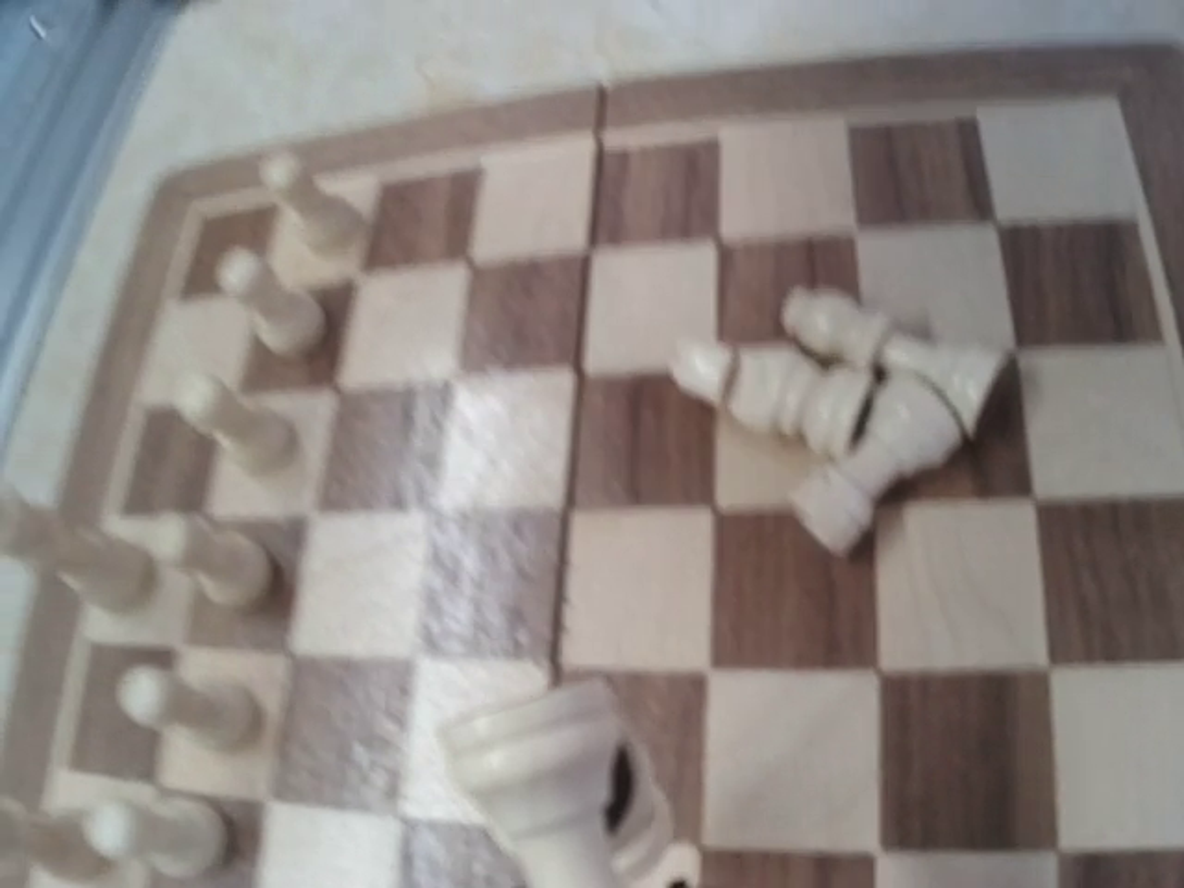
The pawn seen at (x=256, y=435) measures 1.2 cm across.
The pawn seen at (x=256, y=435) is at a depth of 20.4 cm.
